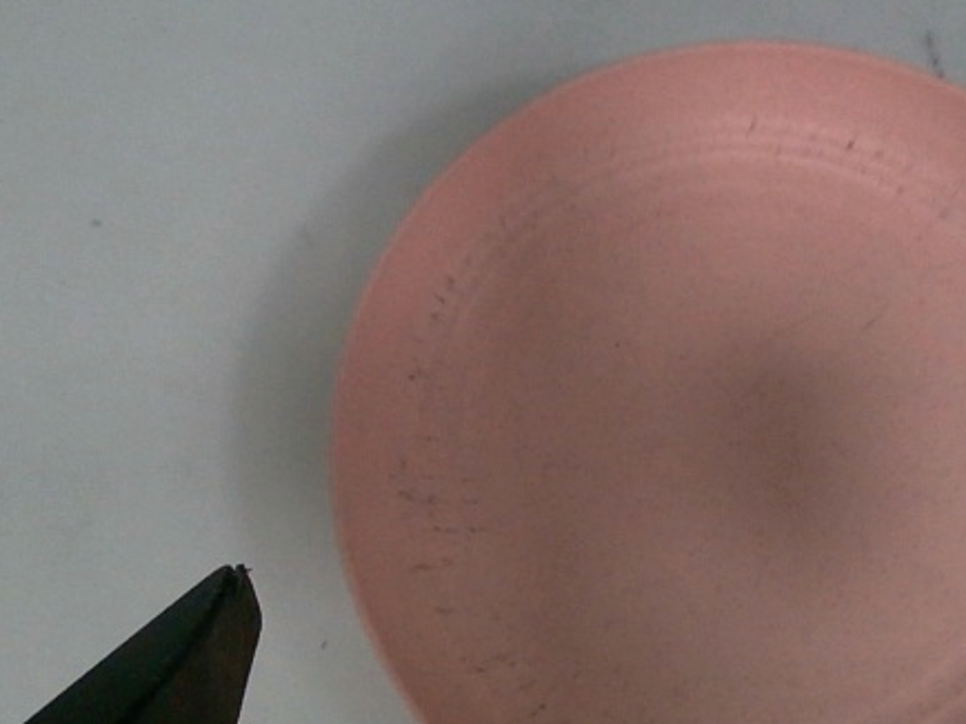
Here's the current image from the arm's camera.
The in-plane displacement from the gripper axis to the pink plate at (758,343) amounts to 61 millimetres right and 48 millimetres down.
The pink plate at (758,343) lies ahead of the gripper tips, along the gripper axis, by 151 millimetres.
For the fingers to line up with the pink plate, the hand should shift 61 millimetres right.
